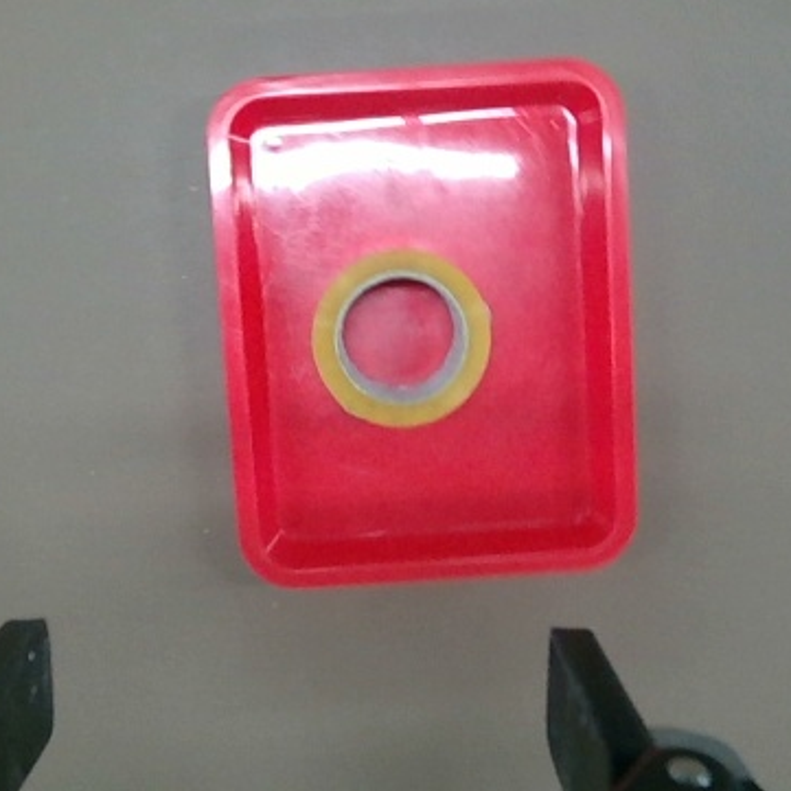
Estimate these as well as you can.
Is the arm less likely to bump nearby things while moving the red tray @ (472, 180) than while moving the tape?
no
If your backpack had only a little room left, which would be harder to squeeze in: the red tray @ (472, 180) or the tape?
the red tray
